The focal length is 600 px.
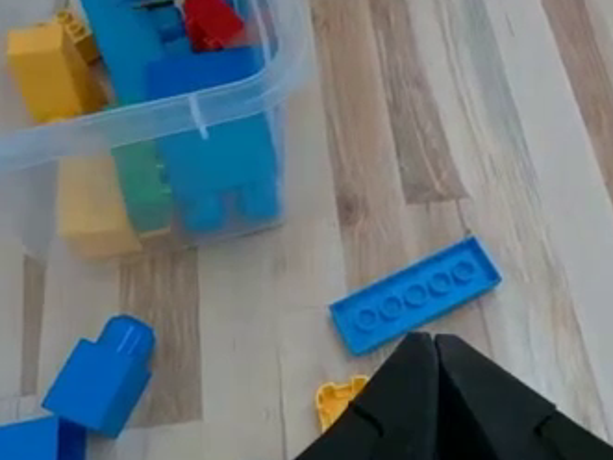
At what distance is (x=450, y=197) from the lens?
0.378 meters

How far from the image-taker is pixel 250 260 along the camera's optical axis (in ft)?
1.214

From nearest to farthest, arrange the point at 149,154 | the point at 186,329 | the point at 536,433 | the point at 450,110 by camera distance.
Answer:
the point at 536,433, the point at 149,154, the point at 186,329, the point at 450,110

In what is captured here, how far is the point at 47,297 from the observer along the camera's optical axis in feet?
1.213

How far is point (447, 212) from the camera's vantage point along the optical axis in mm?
373

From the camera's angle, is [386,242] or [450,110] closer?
[386,242]

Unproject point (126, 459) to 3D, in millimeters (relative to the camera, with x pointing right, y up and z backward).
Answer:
(-94, -121, -325)

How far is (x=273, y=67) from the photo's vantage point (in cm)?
27.1

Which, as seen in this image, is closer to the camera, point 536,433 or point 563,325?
point 536,433

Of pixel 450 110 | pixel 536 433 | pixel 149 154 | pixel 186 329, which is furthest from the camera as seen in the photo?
pixel 450 110

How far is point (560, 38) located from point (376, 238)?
214 mm

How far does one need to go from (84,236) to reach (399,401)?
0.309 meters

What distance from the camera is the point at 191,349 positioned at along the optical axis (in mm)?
348

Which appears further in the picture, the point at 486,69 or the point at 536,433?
the point at 486,69

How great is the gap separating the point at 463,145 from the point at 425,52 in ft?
0.272

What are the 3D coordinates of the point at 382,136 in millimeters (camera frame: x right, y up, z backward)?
(52, 62, -403)

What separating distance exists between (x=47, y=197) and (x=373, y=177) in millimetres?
188

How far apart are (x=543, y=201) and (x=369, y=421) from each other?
0.338 m

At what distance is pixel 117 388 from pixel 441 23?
0.331 metres

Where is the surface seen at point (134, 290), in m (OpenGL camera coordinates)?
(-0.100, -0.036, -0.368)

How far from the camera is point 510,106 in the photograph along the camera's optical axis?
0.406m

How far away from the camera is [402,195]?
1.252 feet

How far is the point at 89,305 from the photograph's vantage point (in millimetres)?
366
